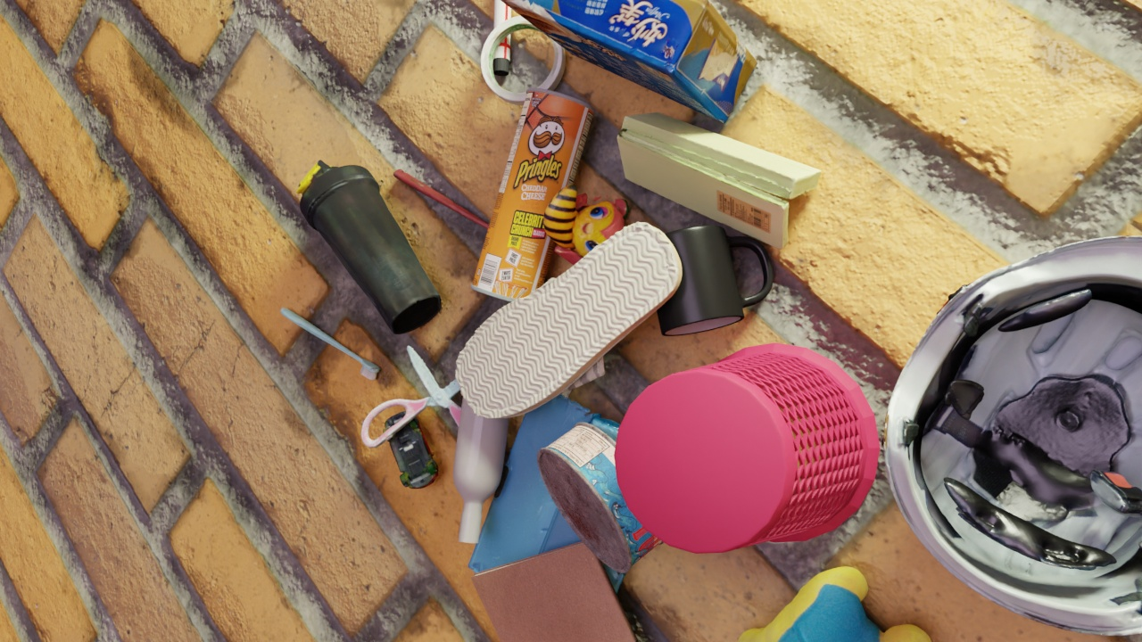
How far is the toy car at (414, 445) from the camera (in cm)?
93.6
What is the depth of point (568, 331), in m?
0.77
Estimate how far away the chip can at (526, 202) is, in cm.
86.3
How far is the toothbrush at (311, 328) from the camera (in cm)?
102.6
